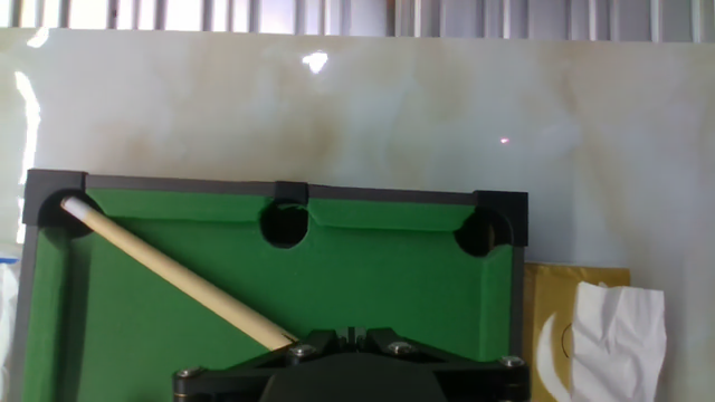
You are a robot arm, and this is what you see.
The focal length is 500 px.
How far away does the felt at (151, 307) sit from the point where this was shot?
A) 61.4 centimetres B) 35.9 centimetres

B) 35.9 centimetres

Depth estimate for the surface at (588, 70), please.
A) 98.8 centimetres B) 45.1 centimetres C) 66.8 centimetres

B) 45.1 centimetres

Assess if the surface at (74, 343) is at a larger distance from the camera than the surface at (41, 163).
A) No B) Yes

A) No

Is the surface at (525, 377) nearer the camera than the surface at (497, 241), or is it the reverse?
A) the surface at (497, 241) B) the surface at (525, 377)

B) the surface at (525, 377)

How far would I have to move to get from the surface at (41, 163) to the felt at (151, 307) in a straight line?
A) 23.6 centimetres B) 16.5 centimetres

B) 16.5 centimetres

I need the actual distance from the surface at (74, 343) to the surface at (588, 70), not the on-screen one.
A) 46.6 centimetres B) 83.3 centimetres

A) 46.6 centimetres

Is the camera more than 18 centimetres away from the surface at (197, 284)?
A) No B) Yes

B) Yes

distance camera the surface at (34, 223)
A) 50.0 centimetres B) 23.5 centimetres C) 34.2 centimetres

C) 34.2 centimetres

